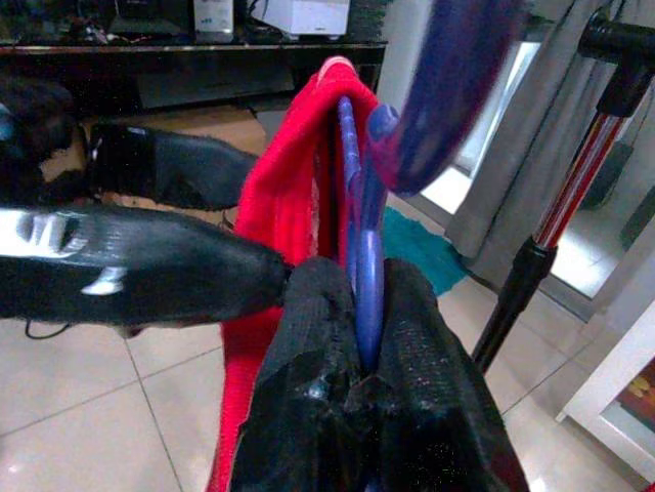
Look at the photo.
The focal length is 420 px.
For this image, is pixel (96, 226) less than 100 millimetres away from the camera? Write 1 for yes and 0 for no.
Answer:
1
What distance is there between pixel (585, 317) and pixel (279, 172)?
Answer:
Roughly 1465 millimetres.
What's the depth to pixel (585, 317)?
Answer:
Roughly 1313 millimetres.
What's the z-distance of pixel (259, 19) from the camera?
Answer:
Roughly 1180 millimetres.
